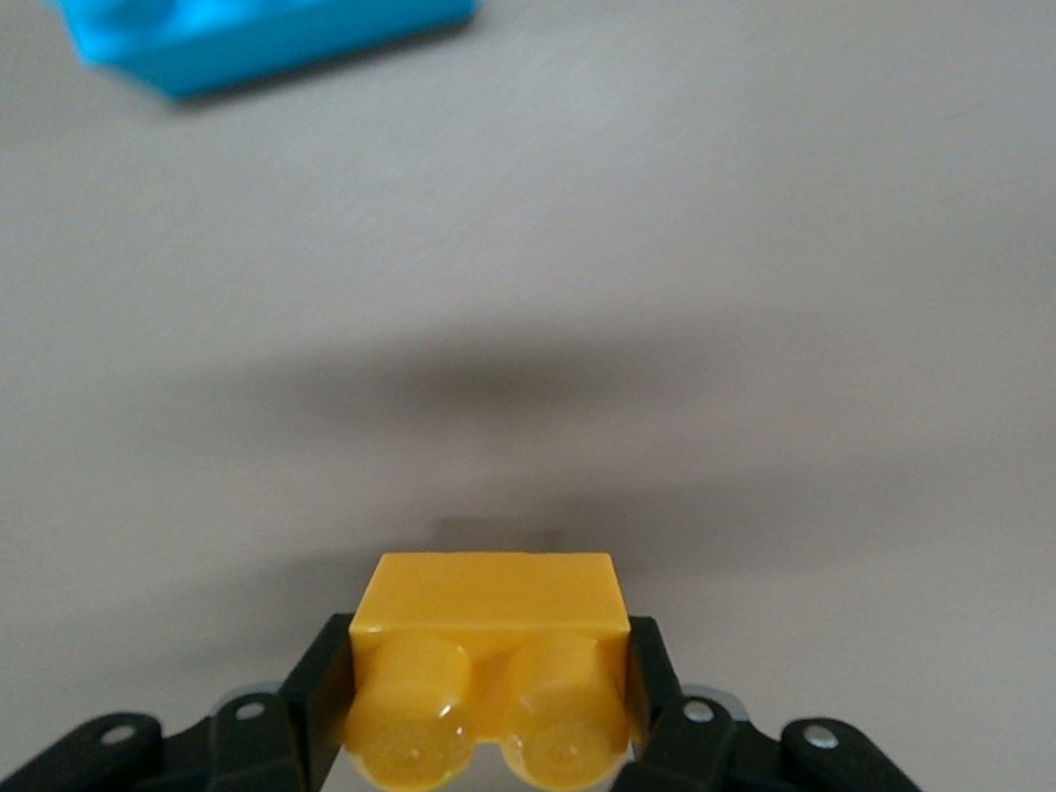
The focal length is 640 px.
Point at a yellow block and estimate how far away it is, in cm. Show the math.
Position in the image: (482, 647)
Opposite edges: (355, 671), (624, 671)
Span in the image = 624 - 355 = 269 px
Physical span ≈ 5.9 cm
Depth = focal length * physical span / span in the image = 640 * 5.9 / 269 = 14.0 cm
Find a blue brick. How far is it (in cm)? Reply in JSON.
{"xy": [188, 48], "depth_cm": 15.2}
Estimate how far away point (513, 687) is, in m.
0.133
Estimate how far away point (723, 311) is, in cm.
20.6
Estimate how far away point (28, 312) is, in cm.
18.9
